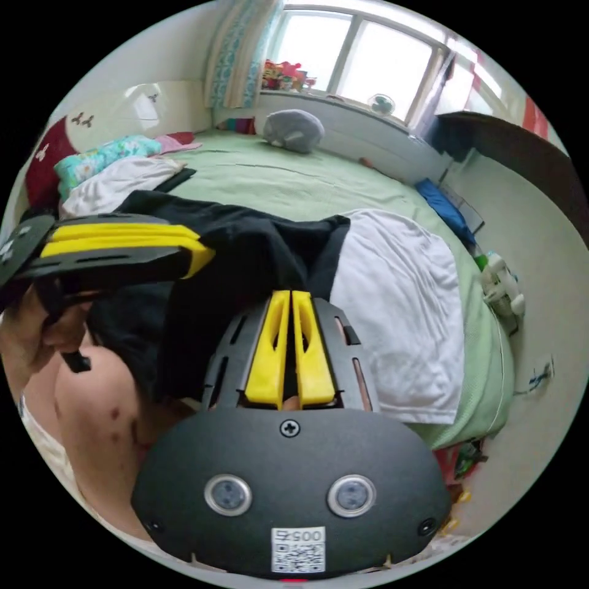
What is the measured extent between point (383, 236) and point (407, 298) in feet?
0.41

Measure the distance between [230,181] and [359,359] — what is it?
594 millimetres

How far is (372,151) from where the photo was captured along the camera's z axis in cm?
101.3

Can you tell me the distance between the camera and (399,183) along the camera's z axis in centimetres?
98.0

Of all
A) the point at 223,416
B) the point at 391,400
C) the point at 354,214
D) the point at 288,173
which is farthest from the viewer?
the point at 288,173

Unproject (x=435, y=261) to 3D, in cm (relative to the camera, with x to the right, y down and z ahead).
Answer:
(27.9, -7.3, 27.6)

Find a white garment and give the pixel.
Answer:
(399, 300)

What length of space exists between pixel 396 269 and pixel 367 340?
124mm

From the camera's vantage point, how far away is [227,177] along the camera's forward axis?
0.46m

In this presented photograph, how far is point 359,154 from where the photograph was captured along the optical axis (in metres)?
1.06

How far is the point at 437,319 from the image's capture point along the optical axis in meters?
0.22

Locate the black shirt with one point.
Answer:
(245, 257)

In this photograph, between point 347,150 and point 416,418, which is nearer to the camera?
point 416,418

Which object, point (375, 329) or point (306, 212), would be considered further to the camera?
point (306, 212)

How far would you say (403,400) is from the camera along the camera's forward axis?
17.1 centimetres

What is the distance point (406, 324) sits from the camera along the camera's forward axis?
0.20m

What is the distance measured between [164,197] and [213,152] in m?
0.64

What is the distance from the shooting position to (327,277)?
22.0 cm

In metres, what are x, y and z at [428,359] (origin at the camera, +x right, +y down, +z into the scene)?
(0.184, 0.086, 0.191)
